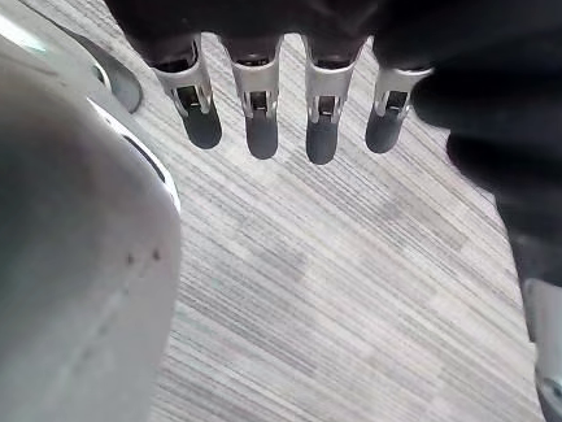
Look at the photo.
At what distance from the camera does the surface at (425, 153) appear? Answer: Roughly 61.0 cm.
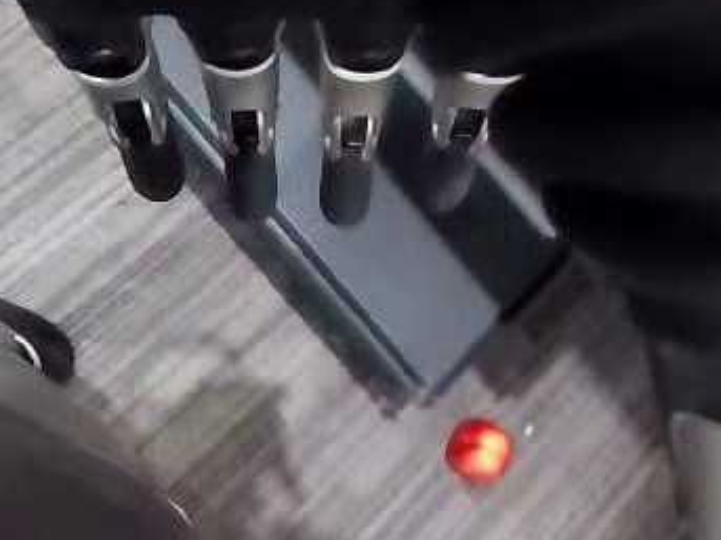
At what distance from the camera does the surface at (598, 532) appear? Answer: Roughly 68.1 cm.
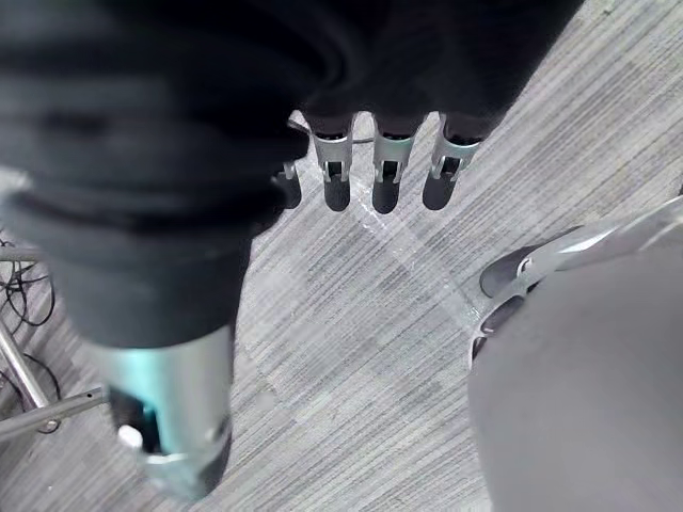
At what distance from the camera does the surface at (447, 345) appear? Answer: Roughly 55.2 cm.
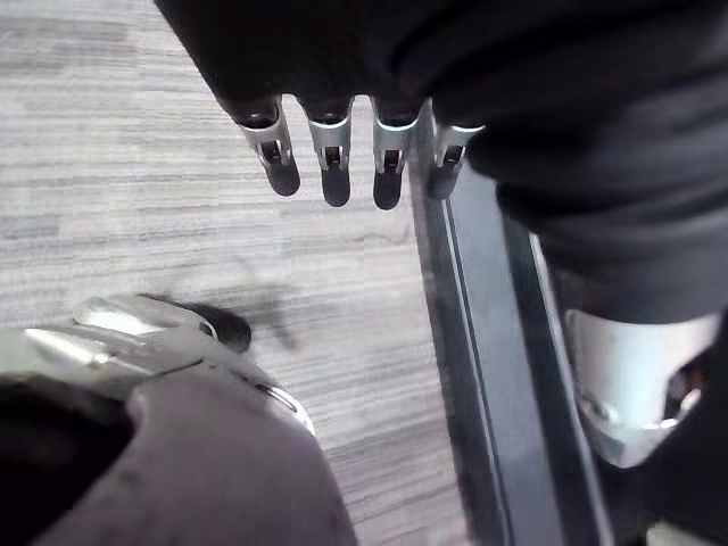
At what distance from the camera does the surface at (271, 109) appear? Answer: Roughly 10.4 cm.
